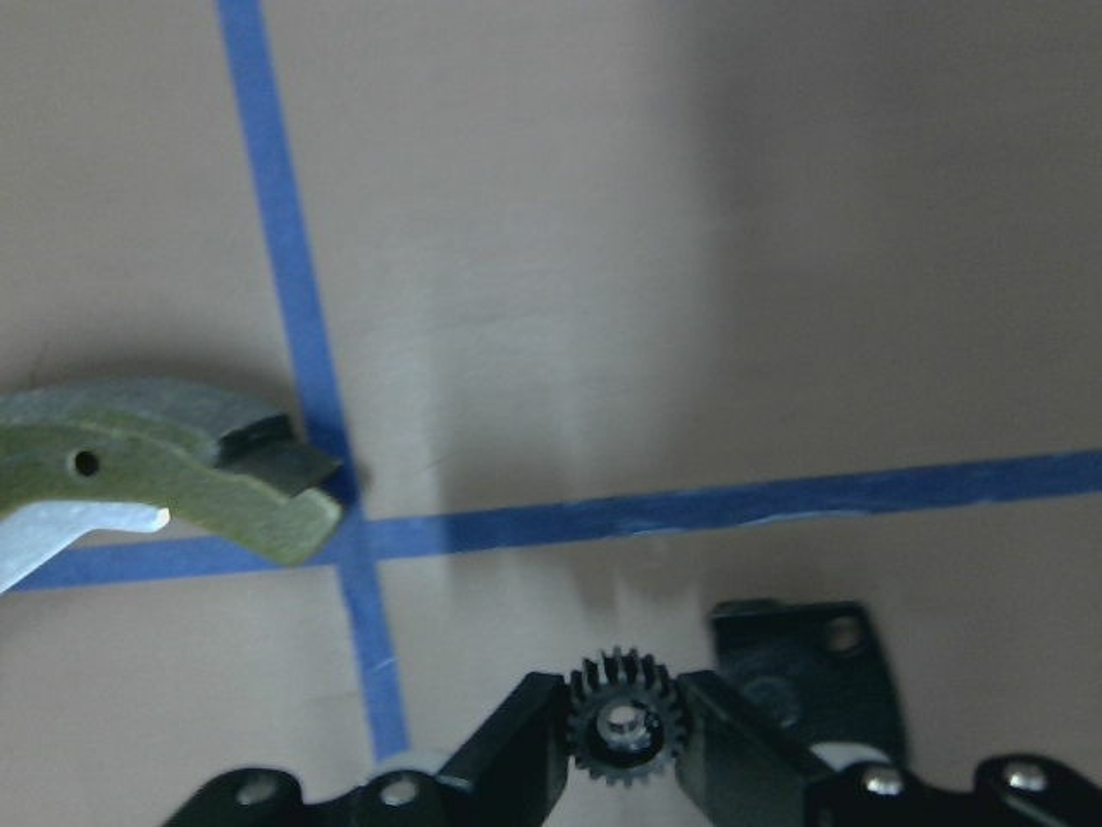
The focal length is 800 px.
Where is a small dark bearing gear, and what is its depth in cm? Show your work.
Pixel: (625, 724)
Opposite edges: (626, 653), (626, 784)
Span in pixels = 784 - 653 = 131 px
Real span: about 2.2 cm
Distance = focal length * real span / span in pixels = 800 * 2.2 / 131 = 13.4 cm
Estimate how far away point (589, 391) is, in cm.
17.9
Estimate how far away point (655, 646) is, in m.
0.189
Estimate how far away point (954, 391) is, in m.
0.172
